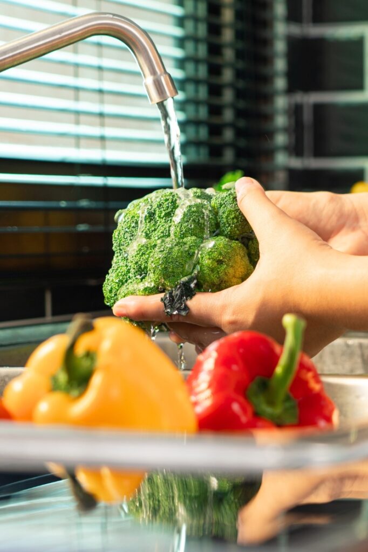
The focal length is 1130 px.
- the green broccoli floret at (179, 243) measured width (m): 0.127
- 3D distance between the green broccoli floret at (179, 243) and the red bell pepper at (258, 384) (m): 0.352
- the red bell pepper at (258, 384)/the green broccoli floret at (179, 243) closer to camera: red bell pepper
